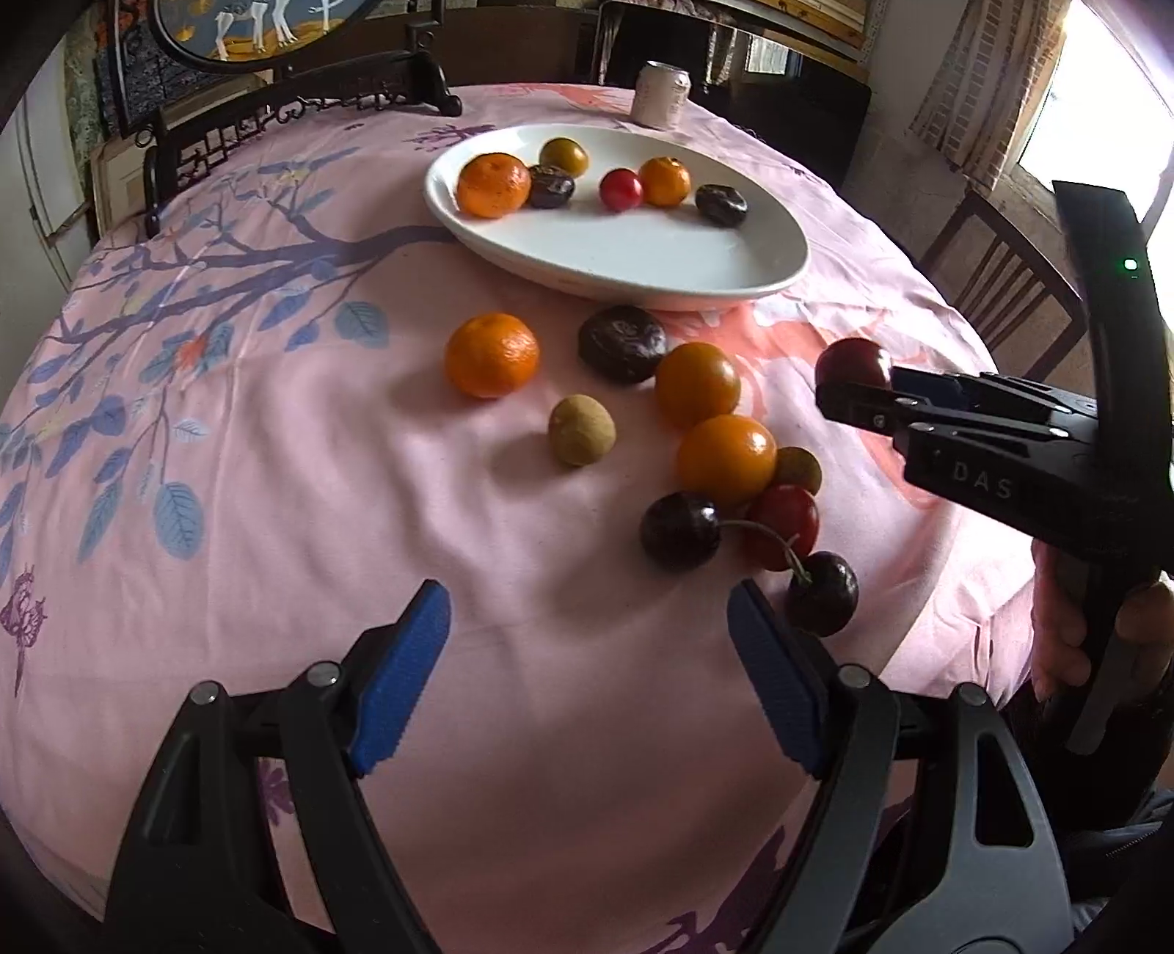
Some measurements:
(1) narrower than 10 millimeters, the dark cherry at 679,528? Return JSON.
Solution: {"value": false}
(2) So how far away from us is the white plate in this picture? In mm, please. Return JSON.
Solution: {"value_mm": 250}
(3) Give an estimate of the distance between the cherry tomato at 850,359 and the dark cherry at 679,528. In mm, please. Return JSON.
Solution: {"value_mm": 110}
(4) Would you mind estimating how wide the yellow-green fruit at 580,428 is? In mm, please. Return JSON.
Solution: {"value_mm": 23}
